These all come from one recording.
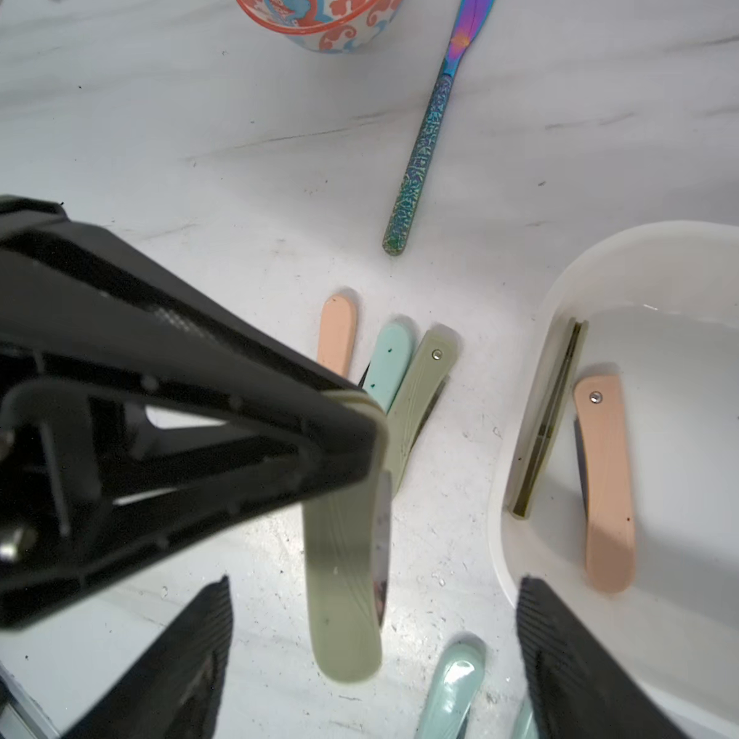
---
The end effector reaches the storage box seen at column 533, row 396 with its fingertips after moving 6.7 centimeters to the right, 0.1 centimeters up and 9.0 centimeters forward.
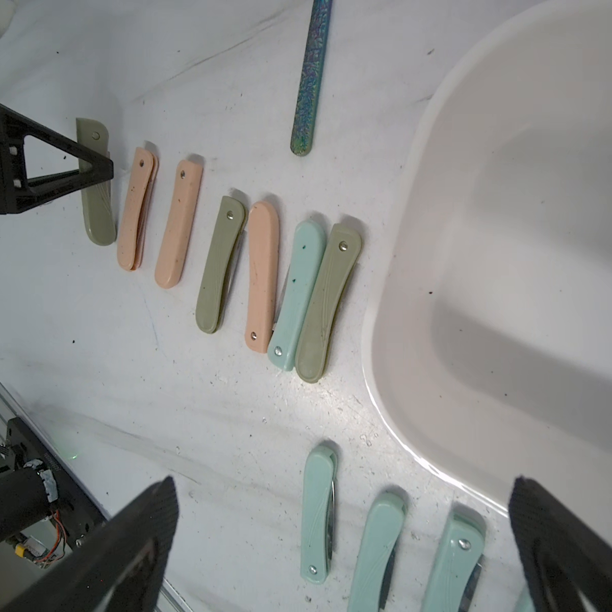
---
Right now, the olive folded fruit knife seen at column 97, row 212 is 34.0 centimeters from the gripper tips.
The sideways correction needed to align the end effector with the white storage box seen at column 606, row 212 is 12.3 centimeters to the right.
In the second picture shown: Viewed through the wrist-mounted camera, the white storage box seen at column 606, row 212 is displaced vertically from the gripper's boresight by 5.2 centimeters up.
